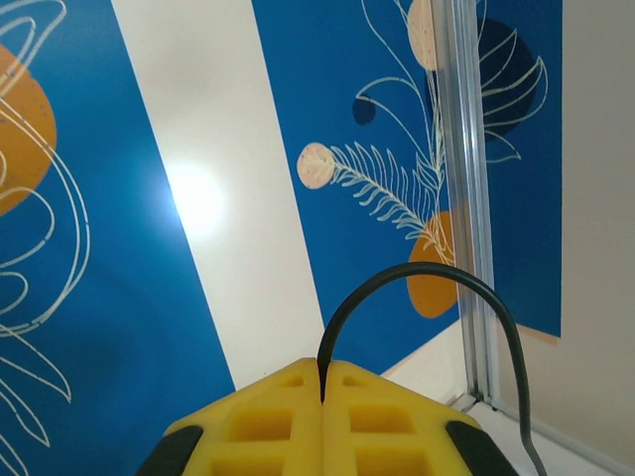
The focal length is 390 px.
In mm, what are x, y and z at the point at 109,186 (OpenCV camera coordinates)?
(-173, -42, 322)

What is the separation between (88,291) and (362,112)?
0.340 m

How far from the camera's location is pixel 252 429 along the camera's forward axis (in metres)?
0.072

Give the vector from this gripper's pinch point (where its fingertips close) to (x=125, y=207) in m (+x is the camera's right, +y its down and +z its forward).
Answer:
(-0.166, -0.060, 0.238)

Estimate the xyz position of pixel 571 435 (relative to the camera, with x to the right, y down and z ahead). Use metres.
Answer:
(0.380, 0.298, 0.580)

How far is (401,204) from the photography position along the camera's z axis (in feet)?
1.710

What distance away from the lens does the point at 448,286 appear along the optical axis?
60.9 cm

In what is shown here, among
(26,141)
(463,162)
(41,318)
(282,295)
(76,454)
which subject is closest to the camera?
(26,141)

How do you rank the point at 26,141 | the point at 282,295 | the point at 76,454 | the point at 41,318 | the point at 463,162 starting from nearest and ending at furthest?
the point at 26,141
the point at 41,318
the point at 76,454
the point at 282,295
the point at 463,162

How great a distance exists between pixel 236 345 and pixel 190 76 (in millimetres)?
267

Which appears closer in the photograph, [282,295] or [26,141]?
[26,141]

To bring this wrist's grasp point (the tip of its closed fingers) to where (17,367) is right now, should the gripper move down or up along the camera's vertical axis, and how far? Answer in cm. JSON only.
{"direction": "down", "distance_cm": 6.7}

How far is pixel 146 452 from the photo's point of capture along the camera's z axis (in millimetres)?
372

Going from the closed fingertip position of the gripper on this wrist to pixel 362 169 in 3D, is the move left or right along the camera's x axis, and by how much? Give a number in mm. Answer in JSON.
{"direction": "right", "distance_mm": 52}

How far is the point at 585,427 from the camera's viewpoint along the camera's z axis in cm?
55.8

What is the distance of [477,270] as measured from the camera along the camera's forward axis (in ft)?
1.946

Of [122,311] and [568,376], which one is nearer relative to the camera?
[122,311]

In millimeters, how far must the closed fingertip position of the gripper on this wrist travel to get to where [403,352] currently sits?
510

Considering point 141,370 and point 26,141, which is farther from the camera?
point 141,370

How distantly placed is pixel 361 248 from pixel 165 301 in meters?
0.241

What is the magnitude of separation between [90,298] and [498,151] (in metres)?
0.513

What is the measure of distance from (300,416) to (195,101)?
0.341 meters

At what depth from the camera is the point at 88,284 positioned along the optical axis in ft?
1.061

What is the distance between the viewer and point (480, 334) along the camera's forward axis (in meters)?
0.630

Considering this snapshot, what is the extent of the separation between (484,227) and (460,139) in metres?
0.138

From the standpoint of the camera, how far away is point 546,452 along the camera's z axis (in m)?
0.533

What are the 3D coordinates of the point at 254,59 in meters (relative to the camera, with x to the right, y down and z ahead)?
(-0.062, -0.172, 0.377)
